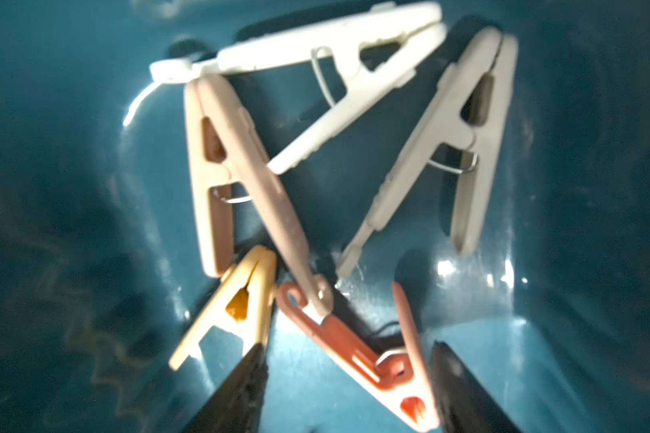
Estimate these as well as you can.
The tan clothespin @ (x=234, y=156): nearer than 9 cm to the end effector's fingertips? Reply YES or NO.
YES
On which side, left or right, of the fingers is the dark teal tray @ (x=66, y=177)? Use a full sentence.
The dark teal tray @ (x=66, y=177) is positioned to the gripper's left.
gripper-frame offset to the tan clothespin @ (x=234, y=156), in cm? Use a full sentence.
The TCP reaches the tan clothespin @ (x=234, y=156) after a tool-frame translation of 3.1 cm to the left, 6.5 cm up and 1.3 cm forward.
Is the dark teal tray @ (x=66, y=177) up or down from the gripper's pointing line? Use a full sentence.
For pointing at the dark teal tray @ (x=66, y=177), the required vertical shift in the tool frame is up.
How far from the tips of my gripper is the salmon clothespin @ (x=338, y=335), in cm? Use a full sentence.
Distance from the claw tips to the salmon clothespin @ (x=338, y=335) is estimated at 0.8 cm.
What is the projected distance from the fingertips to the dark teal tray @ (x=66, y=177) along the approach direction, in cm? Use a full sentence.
The fingertips would draw even with the dark teal tray @ (x=66, y=177) after a forward move of 1.3 cm.
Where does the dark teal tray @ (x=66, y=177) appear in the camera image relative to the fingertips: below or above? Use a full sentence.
In the camera image, the dark teal tray @ (x=66, y=177) is above the fingertips.
